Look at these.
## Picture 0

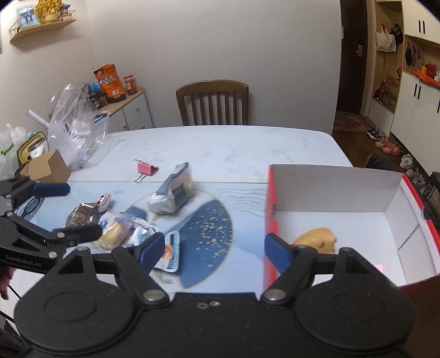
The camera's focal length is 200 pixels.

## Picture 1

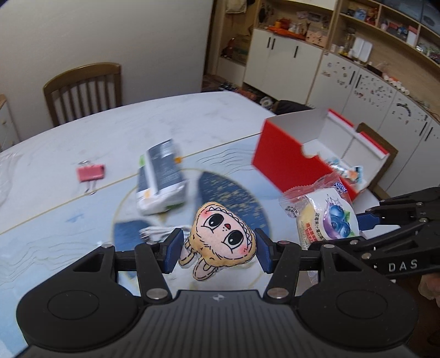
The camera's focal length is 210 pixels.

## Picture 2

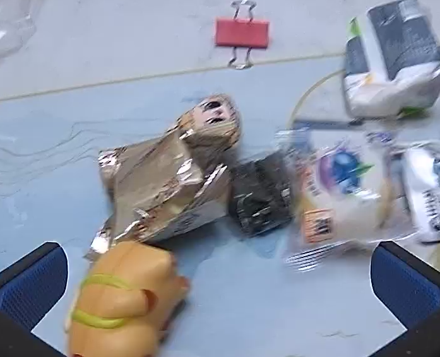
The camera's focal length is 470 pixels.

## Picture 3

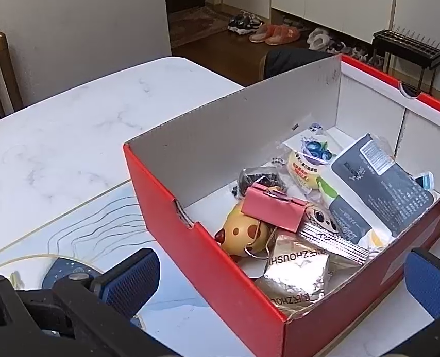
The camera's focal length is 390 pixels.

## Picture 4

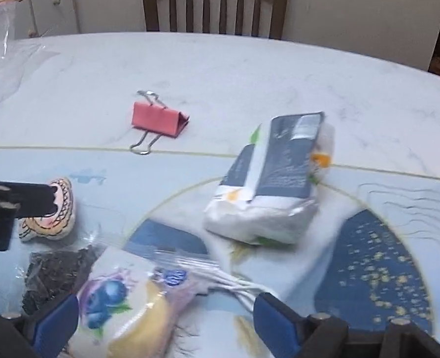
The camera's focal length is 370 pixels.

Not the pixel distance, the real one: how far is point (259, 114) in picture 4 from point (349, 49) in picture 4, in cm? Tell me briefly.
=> About 95.2 cm apart.
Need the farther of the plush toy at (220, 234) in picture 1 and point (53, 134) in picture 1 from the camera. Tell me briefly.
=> Point (53, 134) in picture 1, by depth.
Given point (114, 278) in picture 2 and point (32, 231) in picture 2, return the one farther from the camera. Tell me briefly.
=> Looks like point (32, 231) in picture 2.
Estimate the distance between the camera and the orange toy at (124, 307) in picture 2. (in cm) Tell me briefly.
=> Its depth is about 20.1 cm.
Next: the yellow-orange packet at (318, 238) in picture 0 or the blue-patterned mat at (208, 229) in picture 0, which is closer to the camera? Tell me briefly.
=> The yellow-orange packet is nearer.
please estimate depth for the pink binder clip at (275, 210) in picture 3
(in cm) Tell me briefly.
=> Approximately 31.4 cm.
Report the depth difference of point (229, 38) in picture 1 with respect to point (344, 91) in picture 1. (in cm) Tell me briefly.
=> Point (229, 38) in picture 1 sits 93.4 cm further back.
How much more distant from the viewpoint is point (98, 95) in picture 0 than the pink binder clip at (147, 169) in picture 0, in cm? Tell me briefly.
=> It's 53.1 cm farther away.
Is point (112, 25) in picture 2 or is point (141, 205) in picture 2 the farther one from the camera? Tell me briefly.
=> Point (112, 25) in picture 2 is farther.
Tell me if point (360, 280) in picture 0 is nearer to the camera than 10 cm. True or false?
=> True
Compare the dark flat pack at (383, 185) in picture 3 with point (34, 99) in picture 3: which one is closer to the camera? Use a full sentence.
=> The dark flat pack at (383, 185) in picture 3 is in front.
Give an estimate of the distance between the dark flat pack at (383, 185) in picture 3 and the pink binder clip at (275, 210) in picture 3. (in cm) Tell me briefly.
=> 9.3 cm or so.
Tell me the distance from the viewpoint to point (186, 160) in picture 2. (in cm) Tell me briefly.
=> Roughly 25.8 cm from the viewpoint.
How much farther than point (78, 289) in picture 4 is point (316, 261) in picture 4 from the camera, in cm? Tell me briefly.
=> The gap is 6.8 cm.
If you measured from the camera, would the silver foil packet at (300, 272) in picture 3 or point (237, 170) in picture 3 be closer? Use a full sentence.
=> The nearer one is the silver foil packet at (300, 272) in picture 3.
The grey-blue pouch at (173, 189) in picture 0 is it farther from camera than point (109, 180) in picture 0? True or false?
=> False
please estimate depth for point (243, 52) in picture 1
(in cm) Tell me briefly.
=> I'd estimate 229.4 cm.
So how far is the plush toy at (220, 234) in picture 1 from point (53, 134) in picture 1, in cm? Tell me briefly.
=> It comes to 54.3 cm.
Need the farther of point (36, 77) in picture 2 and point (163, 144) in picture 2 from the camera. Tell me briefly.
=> I think point (36, 77) in picture 2.
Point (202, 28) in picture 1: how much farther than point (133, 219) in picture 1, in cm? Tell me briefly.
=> Point (202, 28) in picture 1 is 74.2 cm farther back.
